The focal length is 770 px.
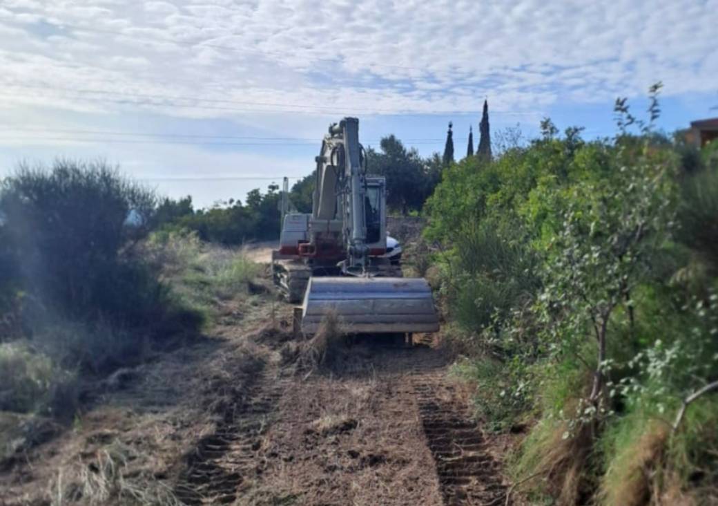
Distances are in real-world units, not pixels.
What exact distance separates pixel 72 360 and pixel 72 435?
269 cm

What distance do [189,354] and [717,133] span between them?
8.09m

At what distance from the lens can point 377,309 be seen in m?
11.7

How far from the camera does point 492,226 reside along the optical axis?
39.4 feet

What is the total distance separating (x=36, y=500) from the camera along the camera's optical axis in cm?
578

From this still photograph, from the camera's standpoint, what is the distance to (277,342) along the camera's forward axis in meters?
12.1

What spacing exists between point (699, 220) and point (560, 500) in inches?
88.5

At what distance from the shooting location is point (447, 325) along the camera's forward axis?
12312 mm

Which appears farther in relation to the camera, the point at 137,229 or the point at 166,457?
the point at 137,229

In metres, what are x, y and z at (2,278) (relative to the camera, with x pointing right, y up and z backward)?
(-5.56, -0.40, -11.98)

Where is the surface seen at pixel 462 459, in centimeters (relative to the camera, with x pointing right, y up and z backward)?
(93, -185, -689)

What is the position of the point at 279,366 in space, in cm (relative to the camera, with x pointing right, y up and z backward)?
(-112, -158, -1078)

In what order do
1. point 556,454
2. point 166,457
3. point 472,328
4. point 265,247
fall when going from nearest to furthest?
point 556,454
point 166,457
point 472,328
point 265,247

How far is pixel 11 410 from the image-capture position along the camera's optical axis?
26.2 ft

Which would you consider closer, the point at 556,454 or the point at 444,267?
the point at 556,454

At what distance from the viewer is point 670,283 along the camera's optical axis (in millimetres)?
4559

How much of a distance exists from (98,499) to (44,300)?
6.98m

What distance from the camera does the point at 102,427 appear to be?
750cm

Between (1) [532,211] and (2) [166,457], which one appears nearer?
(2) [166,457]

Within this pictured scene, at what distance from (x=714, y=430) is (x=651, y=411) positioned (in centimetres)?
46

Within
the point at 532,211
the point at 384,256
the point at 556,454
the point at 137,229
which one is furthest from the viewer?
the point at 384,256

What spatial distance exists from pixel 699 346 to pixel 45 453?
5457mm

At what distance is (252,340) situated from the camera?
40.1ft
